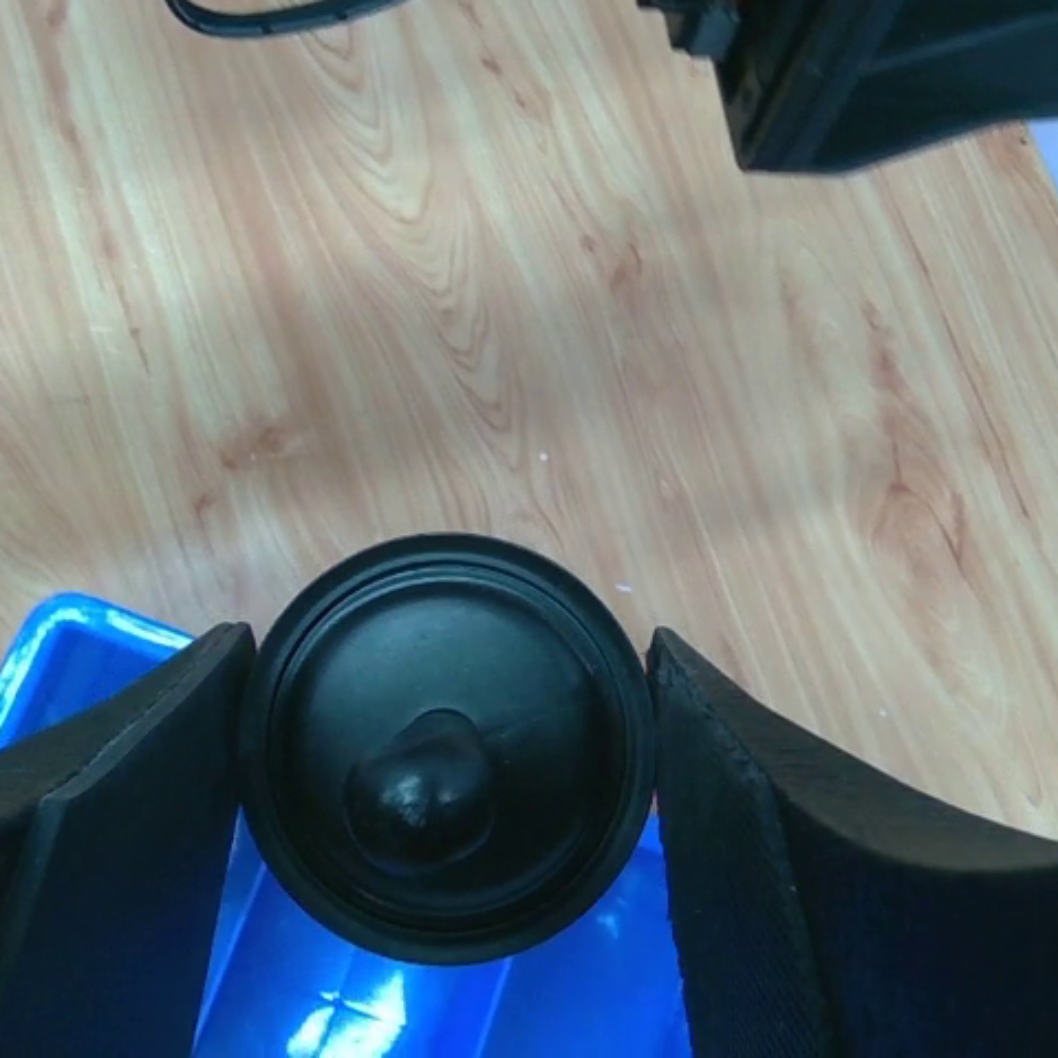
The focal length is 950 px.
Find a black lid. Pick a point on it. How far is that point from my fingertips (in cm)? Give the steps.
Where the fingertips would meet: at (445, 648), depth ~ 14.9 cm
Black lid: at (448, 715), depth ~ 12.5 cm
Ahead = object depth - fingertip depth = 12.5 - 14.9 = -2.4 cm
Right of the fingertips ~ 0.1 cm
Down from the fingertips ~ 0.6 cm
Total distance = sqrt(ahead**2 + right**2 + down**2) = sqrt((-2.4)**2 + 0.1**2 + 0.6**2) = 2.5 cm
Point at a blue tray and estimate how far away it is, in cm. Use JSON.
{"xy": [307, 997], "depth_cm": 34.0}
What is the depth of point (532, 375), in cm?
40.9
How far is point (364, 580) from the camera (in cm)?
13.7
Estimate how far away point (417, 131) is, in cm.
42.4
